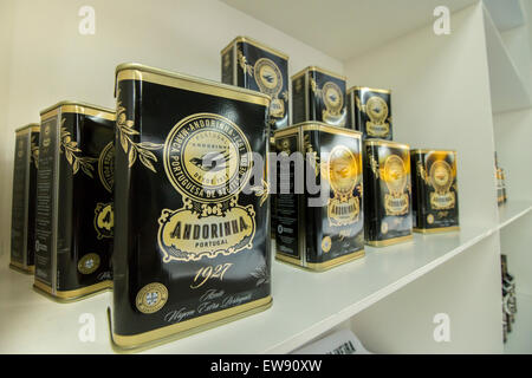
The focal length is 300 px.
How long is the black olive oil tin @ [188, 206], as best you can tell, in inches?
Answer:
6 inches
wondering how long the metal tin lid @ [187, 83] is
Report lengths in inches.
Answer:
4 inches
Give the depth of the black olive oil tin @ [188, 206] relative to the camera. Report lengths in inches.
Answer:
7 inches
